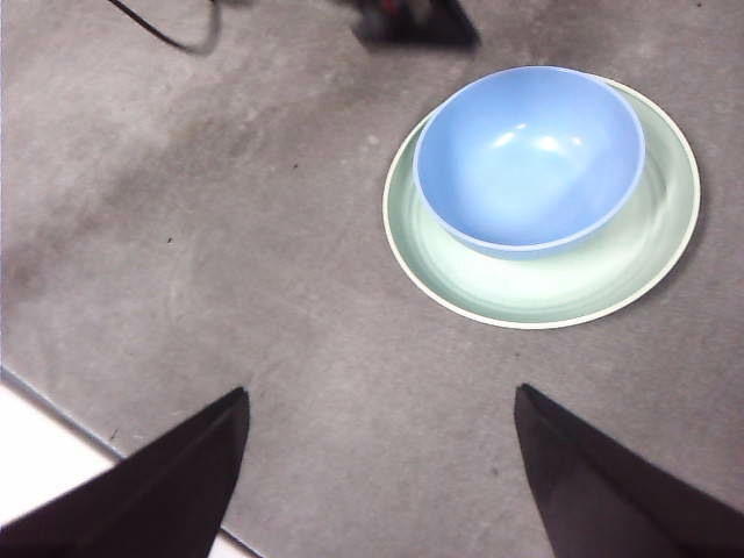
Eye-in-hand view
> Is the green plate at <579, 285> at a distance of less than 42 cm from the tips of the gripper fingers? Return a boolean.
true
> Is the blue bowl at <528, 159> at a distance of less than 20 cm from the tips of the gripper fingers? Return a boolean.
false
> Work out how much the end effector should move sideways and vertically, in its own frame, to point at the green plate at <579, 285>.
right by 12.5 cm, then down by 5.3 cm
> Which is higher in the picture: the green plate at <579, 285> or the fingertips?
the green plate at <579, 285>
